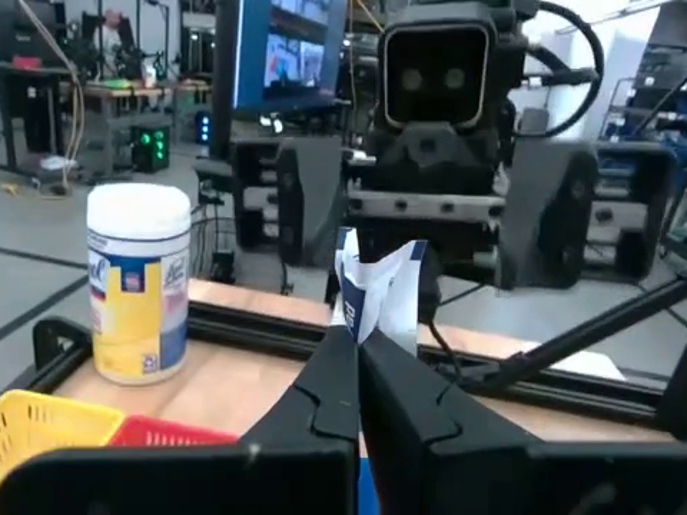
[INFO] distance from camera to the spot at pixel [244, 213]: 23 centimeters
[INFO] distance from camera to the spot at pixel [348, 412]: 7 centimeters
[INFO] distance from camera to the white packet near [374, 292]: 10 centimeters
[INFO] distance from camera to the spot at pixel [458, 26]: 20 centimeters
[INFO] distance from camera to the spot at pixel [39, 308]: 208 centimeters
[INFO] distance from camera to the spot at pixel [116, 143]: 418 centimeters
